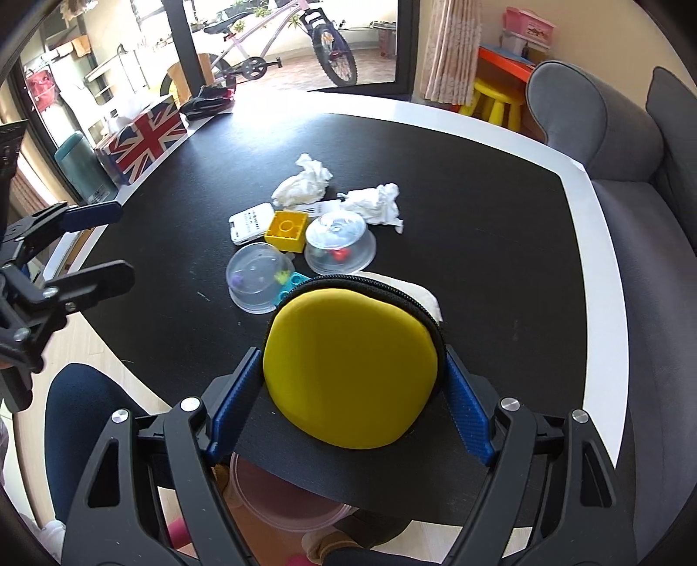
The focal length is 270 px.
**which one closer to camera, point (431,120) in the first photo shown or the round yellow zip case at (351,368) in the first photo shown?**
round yellow zip case at (351,368) in the first photo shown

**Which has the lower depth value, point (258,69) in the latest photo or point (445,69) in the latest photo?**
point (445,69) in the latest photo

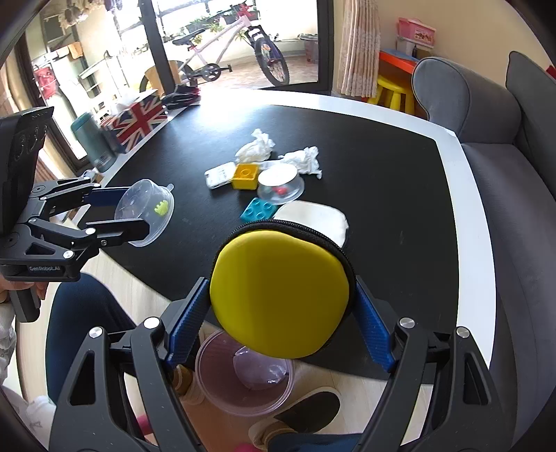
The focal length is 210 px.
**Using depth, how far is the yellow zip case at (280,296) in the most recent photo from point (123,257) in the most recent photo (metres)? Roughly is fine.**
0.27

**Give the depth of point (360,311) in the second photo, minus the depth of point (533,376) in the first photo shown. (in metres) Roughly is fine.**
-0.08

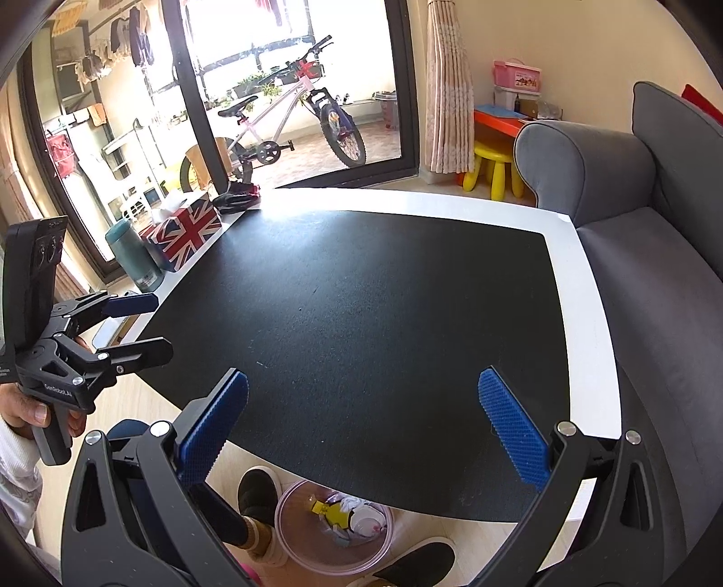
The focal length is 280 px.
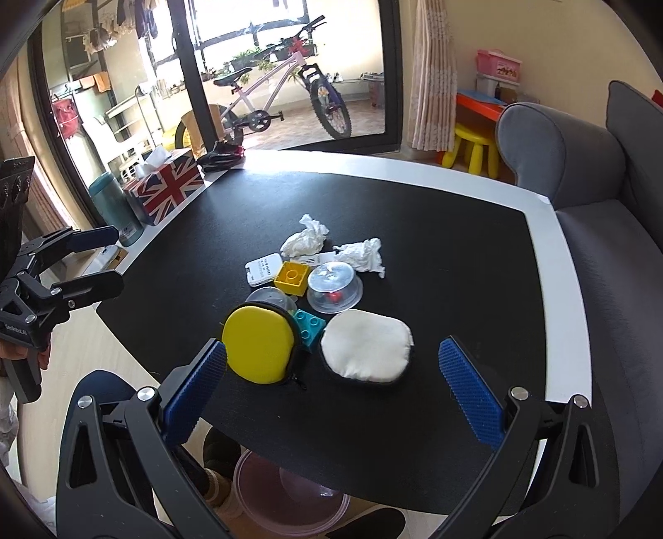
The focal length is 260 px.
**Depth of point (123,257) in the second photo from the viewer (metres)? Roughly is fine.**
0.25

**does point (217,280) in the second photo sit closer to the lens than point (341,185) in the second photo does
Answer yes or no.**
yes

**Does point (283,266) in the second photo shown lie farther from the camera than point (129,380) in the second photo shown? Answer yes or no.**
no

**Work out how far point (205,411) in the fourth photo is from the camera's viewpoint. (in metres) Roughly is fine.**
0.21

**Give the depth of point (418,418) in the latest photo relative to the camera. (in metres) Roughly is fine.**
0.19

